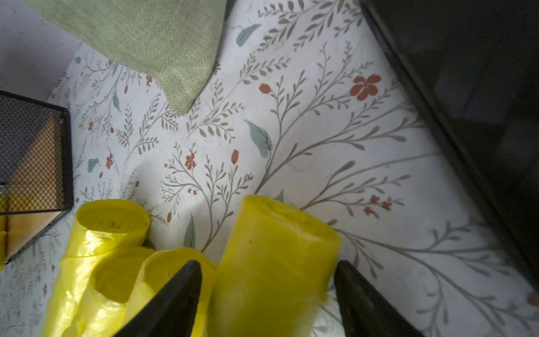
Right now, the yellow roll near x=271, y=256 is 1.1 inches from the gripper tips.
